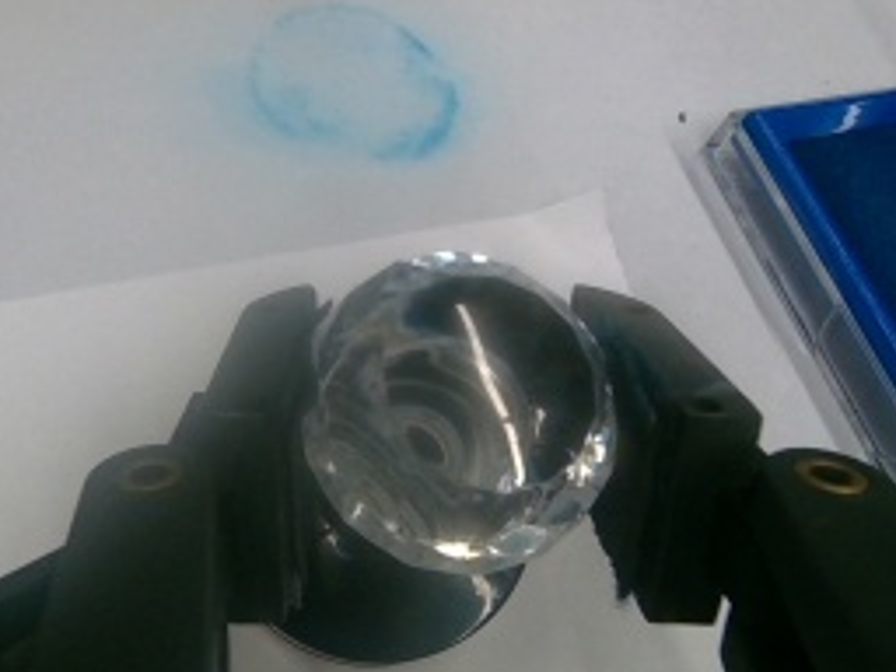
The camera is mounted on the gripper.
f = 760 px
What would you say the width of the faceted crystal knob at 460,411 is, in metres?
0.034 metres

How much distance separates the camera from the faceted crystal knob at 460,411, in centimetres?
8.8 centimetres

